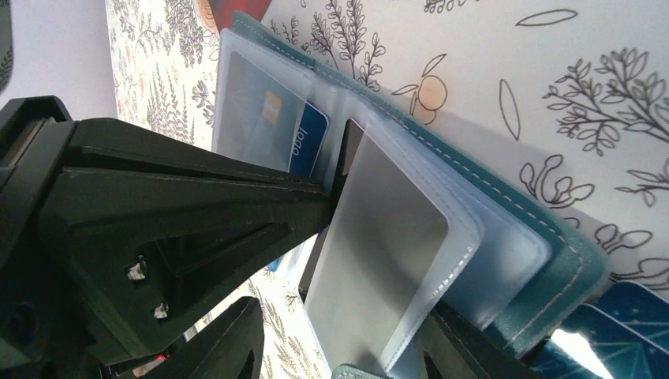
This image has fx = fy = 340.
The in-plane displacement between the gripper axis and the teal stitched card holder near x=574, y=272 amounts to 4.7 cm right and 2.8 cm up.
The sideways correction needed to align the end effector with the thin credit card near x=593, y=349 is 5.3 cm right.
